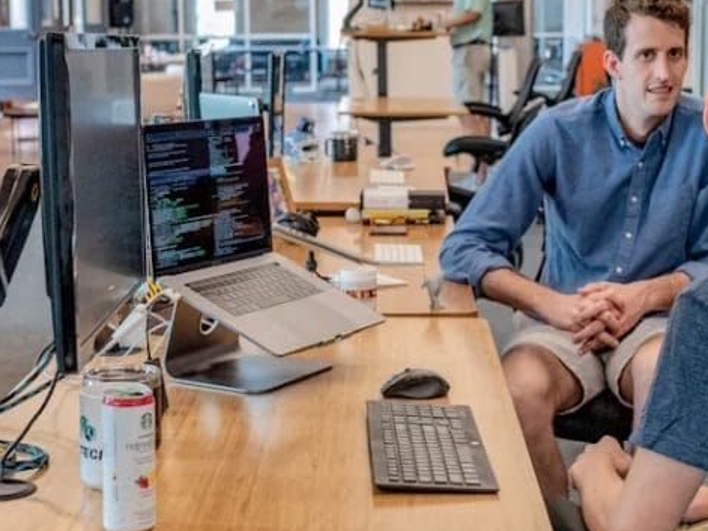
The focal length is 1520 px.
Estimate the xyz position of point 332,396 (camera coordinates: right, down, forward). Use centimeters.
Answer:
(-3, 20, 229)

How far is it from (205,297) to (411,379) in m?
0.35

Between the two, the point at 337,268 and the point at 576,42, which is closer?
the point at 337,268

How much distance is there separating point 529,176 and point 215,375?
1.05 m

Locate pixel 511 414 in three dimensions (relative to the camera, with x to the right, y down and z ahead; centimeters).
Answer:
(23, 21, 217)

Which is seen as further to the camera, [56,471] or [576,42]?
[576,42]

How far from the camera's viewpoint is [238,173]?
2.56 metres

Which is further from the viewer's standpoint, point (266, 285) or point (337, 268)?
point (337, 268)

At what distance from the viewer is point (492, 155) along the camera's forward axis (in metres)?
6.51

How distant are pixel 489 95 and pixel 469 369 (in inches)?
365

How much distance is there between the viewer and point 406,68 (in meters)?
10.2

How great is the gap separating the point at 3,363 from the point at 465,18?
5077mm

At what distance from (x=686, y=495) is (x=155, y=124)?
3.78 feet

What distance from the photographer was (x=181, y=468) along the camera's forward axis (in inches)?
76.8

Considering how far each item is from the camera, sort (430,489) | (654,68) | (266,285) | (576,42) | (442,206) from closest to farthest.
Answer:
(430,489), (266,285), (654,68), (442,206), (576,42)

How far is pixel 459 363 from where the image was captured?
2478mm

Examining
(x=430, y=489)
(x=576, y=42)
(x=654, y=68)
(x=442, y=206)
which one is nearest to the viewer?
(x=430, y=489)

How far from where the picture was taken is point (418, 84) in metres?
10.2

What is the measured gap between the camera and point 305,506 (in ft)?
5.87

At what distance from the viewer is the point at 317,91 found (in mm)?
20921

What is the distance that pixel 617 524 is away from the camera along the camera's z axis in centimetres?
168

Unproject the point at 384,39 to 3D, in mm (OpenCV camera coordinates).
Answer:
(153, -1144, 7683)

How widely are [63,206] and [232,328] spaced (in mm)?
415
